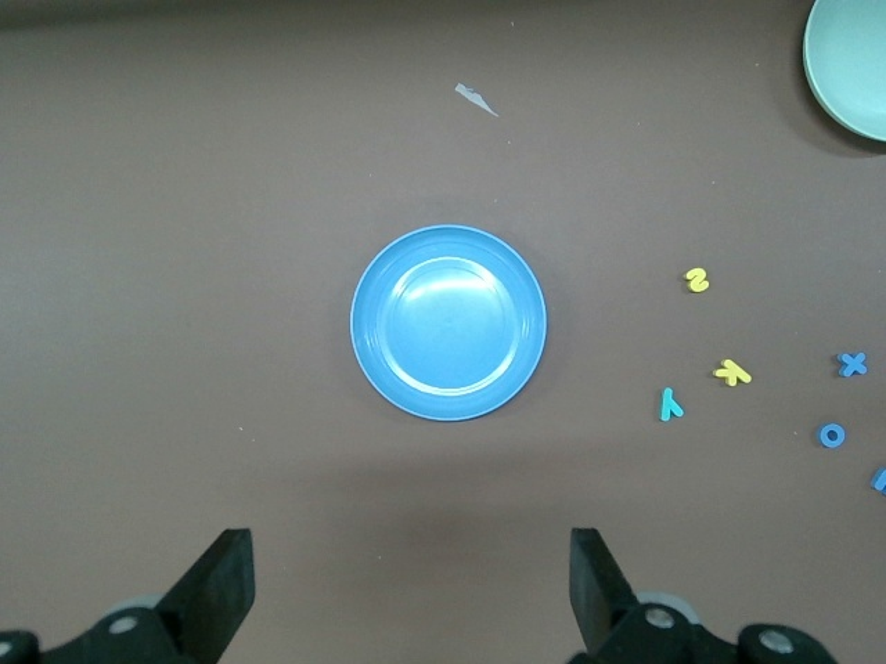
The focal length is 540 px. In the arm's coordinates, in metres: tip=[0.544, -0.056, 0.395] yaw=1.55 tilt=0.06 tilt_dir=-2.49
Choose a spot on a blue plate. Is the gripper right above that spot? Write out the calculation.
Blue plate: pixel (447, 311)
Going straight down, the gripper lands at: (453, 383)
Gap right in the image ≈ -0.005 m
Gap up in the image ≈ 0.074 m
Image right, in the arm's axes = (cos(yaw), sin(yaw)) = (cos(1.55), sin(1.55)) = (0.021, 1.000)
Image up, in the arm's axes = (-sin(yaw), cos(yaw)) = (-1.000, 0.021)
Move = gap right * image right + gap up * image up = -0.005 * (0.021, 1.000) + 0.074 * (-1.000, 0.021) = (-0.074, -0.003) m
Target = tip + move = (0.544, -0.056) + (-0.074, -0.003) = (0.470, -0.059) m
Length of the move = sqrt((-0.074)^2 + (-0.003)^2) = 0.074 m
Lined up (within 0.02 m)? 0.074 >= 0.02, so no
